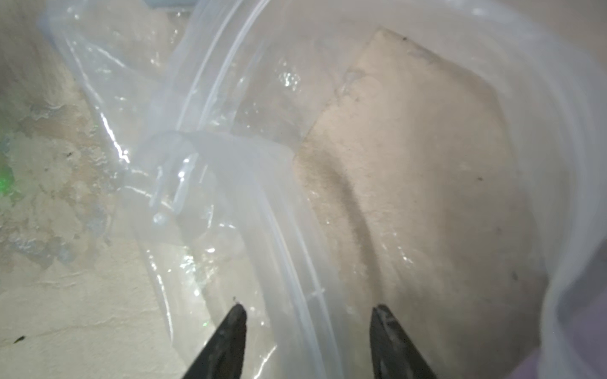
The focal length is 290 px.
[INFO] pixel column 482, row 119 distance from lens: 13 cm
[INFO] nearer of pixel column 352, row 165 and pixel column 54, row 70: Pixel column 352, row 165
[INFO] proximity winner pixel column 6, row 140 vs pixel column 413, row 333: Pixel column 413, row 333
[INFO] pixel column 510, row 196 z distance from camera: 13 cm
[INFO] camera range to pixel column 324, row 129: 14 cm
